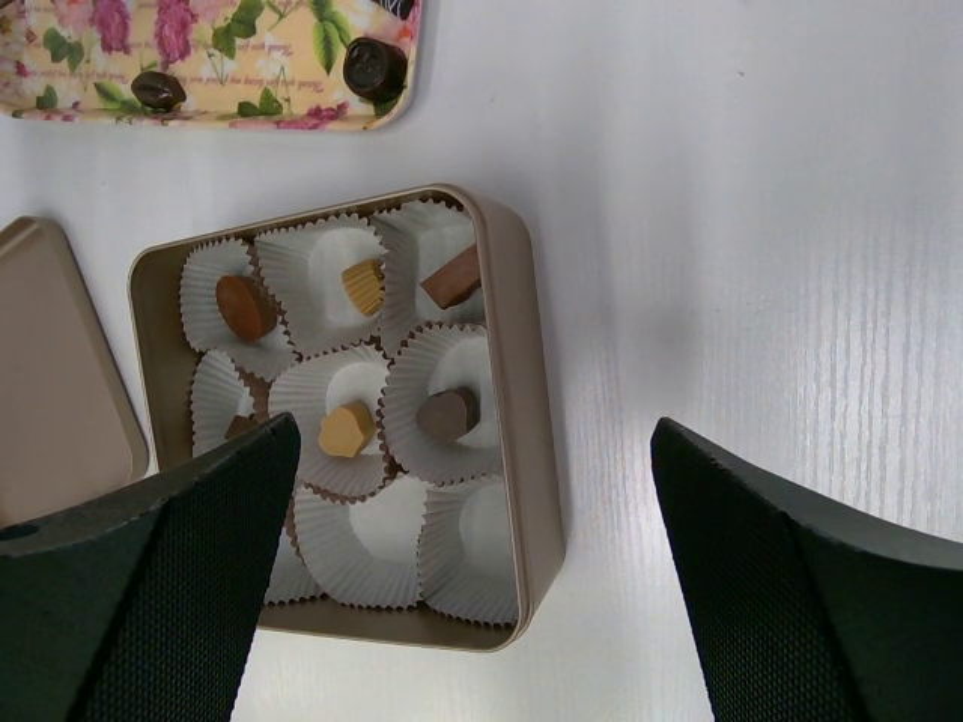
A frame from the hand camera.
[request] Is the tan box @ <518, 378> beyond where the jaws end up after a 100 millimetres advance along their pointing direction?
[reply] No.
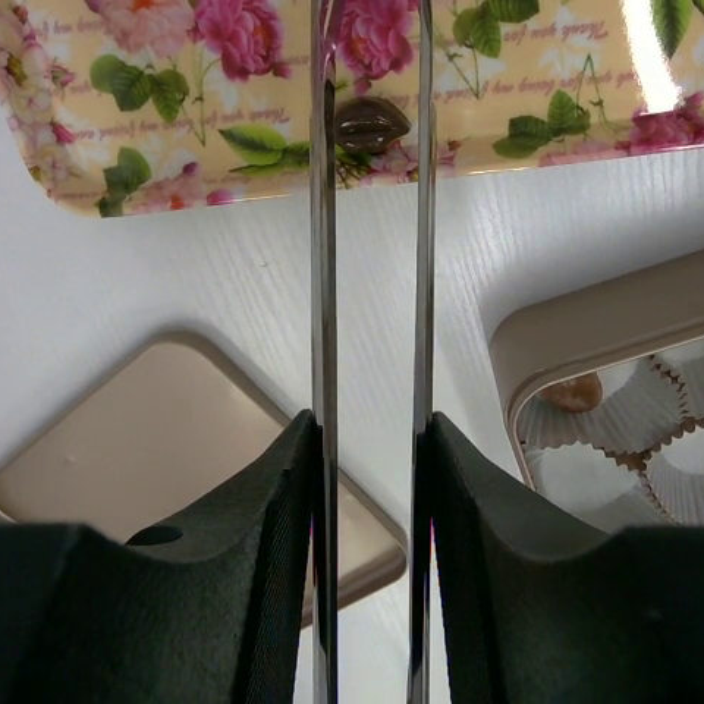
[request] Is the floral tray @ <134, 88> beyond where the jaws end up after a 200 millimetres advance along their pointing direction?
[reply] No.
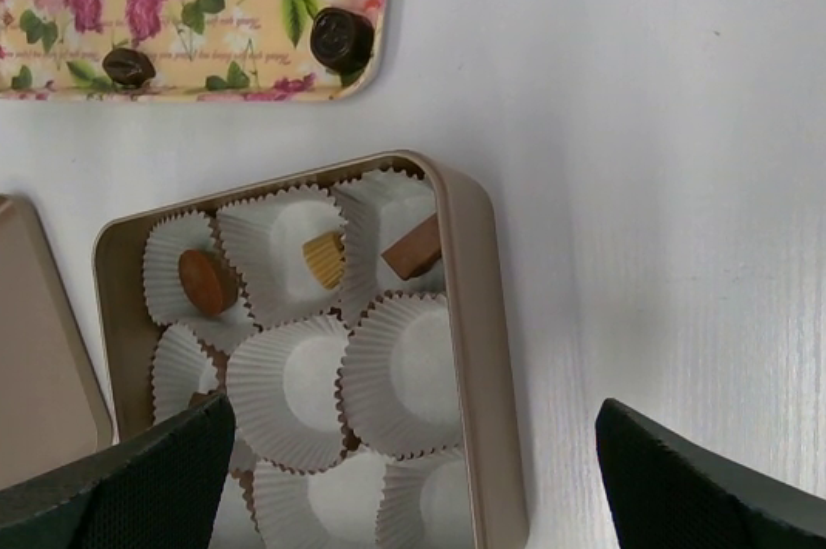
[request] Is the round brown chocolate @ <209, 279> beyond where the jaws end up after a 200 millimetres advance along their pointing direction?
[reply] No.
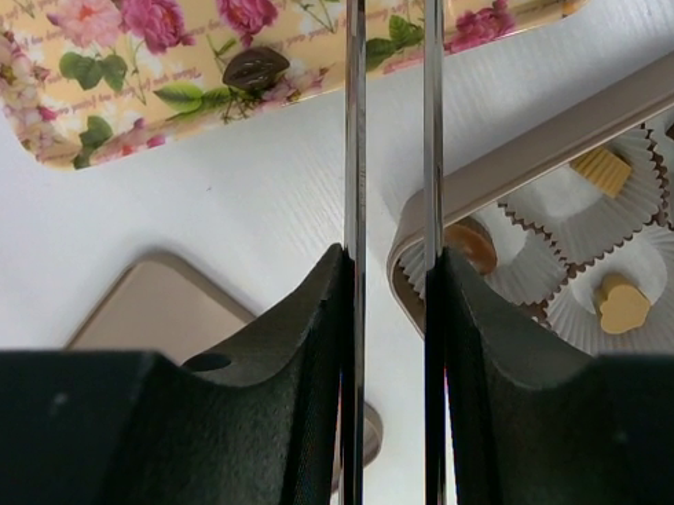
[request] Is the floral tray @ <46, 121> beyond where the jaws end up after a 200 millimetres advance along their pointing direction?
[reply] No.
